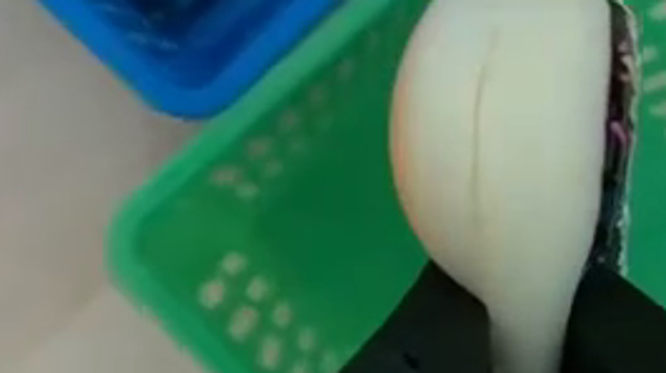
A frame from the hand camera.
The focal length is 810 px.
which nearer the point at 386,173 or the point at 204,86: The point at 204,86.
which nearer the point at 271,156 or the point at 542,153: The point at 542,153.
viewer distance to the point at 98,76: 179 mm.
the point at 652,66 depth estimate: 167 mm.
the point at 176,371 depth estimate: 182 mm.
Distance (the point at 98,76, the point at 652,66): 119 mm.
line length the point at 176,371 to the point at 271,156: 51 mm.
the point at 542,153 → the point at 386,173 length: 99 mm.
